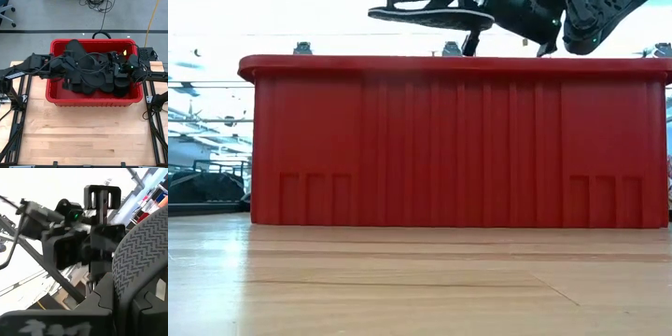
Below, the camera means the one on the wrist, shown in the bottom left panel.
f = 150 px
What's the z-distance of the ribbed-strap slide near (160,238) from the camera? No need to be exact. -> About 8 cm from the camera.
Find the distance between the ribbed-strap slide near (160,238) and the surface at (124,273). No need to be exact. -> Best guess: 3 cm.
Guess how far the surface at (118,278) is from the lens. No need to be exact. -> Roughly 8 cm from the viewpoint.
